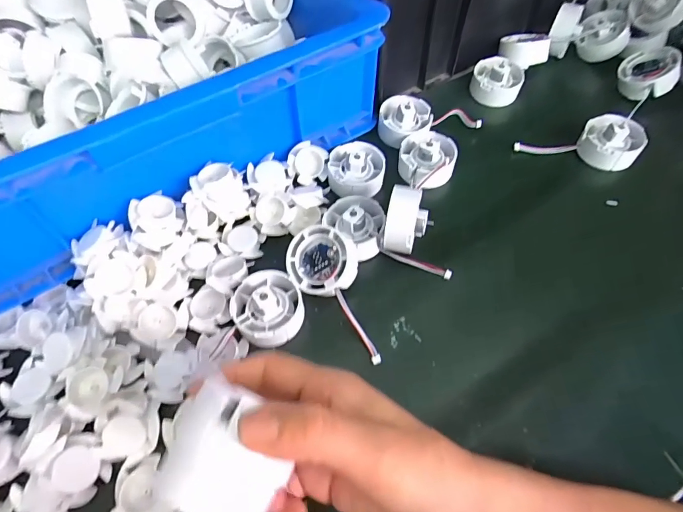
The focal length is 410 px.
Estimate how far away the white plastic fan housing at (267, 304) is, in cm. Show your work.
Endpoints: (267, 269), (267, 348)
Actual span ≈ 6.1 cm
Span in the image = 348 - 269 = 79 px
Distance = focal length · actual span / span in the image = 410 · 6.1 / 79 = 31.7 cm
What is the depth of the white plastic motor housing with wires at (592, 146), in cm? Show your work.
Endpoints: (516, 142), (629, 167)
Actual span ≈ 11.7 cm
Span in the image = √((629 - 516)² + (167 - 142)²) = 116 px
Distance = focal length · actual span / span in the image = 410 · 11.7 / 116 = 41.4 cm
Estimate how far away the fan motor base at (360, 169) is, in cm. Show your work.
Endpoints: (327, 169), (385, 169)
Actual span ≈ 5.7 cm
Span in the image = 385 - 327 = 58 px
Distance = focal length · actual span / span in the image = 410 · 5.7 / 58 = 40.3 cm
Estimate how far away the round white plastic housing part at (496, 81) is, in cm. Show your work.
Endpoints: (470, 81), (524, 81)
Actual span ≈ 6.2 cm
Span in the image = 524 - 470 = 54 px
Distance = focal length · actual span / span in the image = 410 · 6.2 / 54 = 47.1 cm
